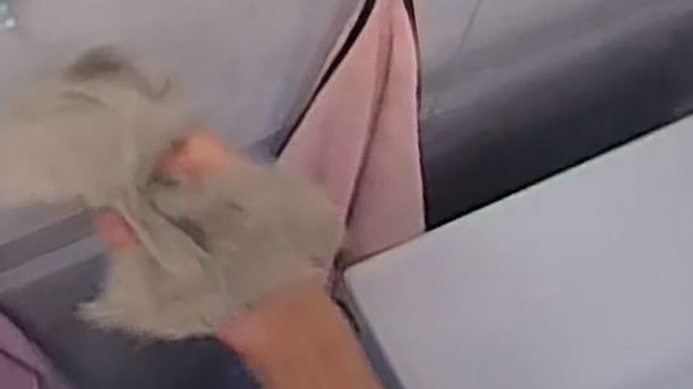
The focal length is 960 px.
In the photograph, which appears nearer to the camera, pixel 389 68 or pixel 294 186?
pixel 294 186

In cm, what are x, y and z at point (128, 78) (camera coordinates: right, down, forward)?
(-10.3, -5.5, 45.1)

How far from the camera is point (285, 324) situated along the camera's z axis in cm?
45.2

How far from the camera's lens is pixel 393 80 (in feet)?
1.937

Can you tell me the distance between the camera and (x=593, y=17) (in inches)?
40.61

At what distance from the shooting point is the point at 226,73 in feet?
1.932

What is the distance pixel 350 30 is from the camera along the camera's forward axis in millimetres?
551

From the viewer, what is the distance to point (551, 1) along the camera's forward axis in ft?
3.425

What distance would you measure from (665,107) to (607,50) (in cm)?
8.2

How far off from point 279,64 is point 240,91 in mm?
29

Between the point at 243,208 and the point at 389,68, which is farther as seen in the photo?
the point at 389,68

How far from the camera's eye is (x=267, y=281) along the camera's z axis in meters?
0.437

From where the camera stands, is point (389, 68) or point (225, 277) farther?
point (389, 68)

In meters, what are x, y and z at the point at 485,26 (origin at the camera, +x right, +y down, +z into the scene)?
(0.148, -0.181, 1.067)

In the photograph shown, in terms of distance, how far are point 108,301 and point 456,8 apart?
0.295m

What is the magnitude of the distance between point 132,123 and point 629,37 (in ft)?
2.305

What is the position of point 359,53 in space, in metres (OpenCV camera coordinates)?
(0.007, -0.081, 0.563)

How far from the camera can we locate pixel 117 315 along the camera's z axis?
46.0 centimetres

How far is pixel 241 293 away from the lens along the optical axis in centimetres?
43.9

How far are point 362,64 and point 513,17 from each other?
0.527 metres

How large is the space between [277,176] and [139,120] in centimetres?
8.1
